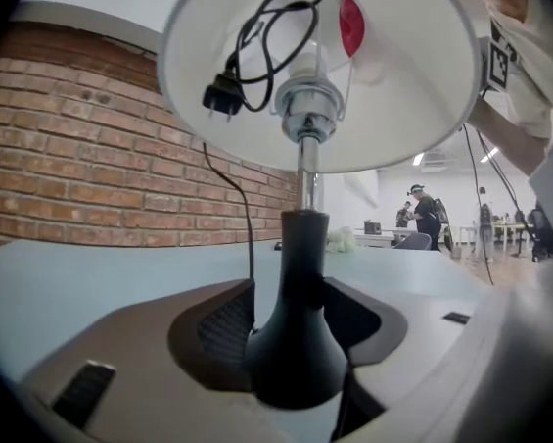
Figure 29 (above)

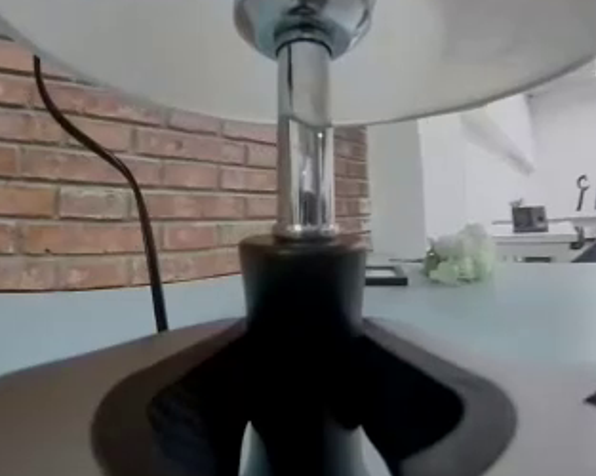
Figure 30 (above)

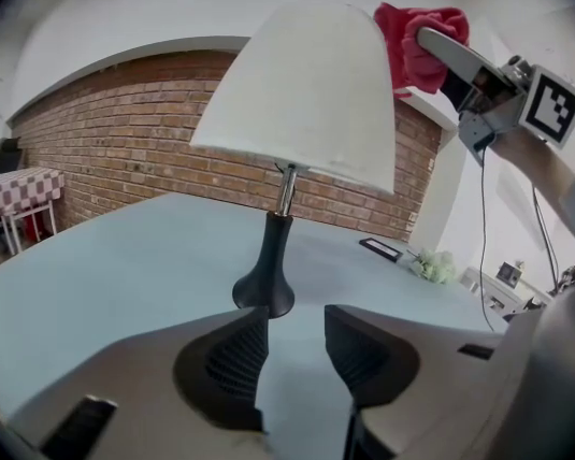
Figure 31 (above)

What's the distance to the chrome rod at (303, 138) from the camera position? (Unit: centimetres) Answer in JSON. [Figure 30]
{"estimate_cm": 7.7}
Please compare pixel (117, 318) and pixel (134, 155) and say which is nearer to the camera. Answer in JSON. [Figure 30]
{"estimate": "pixel (117, 318)"}
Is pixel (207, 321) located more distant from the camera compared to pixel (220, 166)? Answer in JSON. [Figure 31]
{"estimate": false}
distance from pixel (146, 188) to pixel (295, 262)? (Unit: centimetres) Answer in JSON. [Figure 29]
{"estimate_cm": 52.1}
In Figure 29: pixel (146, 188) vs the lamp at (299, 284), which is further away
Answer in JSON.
{"estimate": "pixel (146, 188)"}
